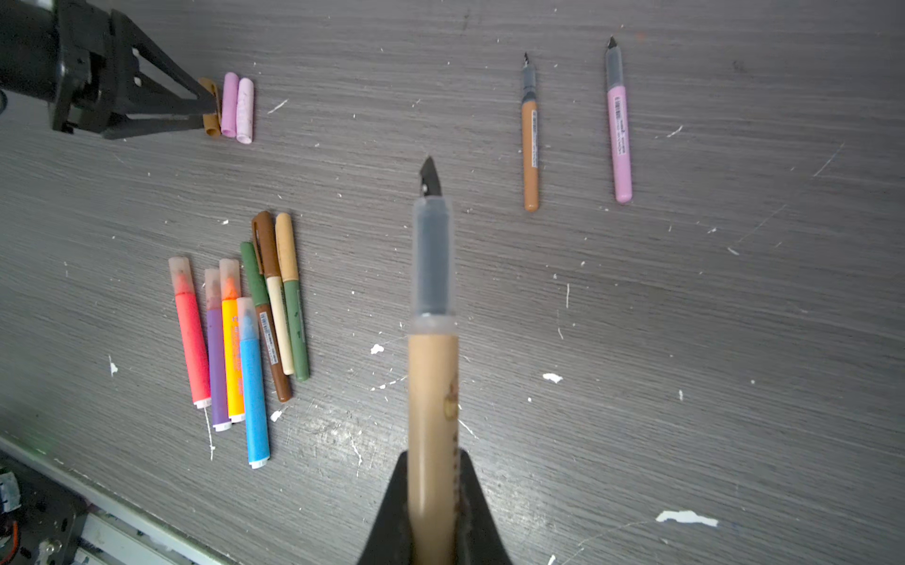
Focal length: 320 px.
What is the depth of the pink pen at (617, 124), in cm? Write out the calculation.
Real size: about 12.5 cm
Endpoints: (612, 37), (623, 203)
Size in the image = sqrt((623 - 612)^2 + (203 - 37)^2) = 166 px
Distance = focal length * real size / size in the image = 320 * 12.5 / 166 = 24.1 cm
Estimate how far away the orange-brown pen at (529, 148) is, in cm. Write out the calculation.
Real size: about 11.9 cm
Endpoints: (528, 59), (531, 211)
Size in the image = sqrt((531 - 528)^2 + (211 - 59)^2) = 152 px
Distance = focal length * real size / size in the image = 320 * 11.9 / 152 = 25.1 cm
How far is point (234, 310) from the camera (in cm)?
28.0
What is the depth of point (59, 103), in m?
0.228
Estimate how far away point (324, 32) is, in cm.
30.7
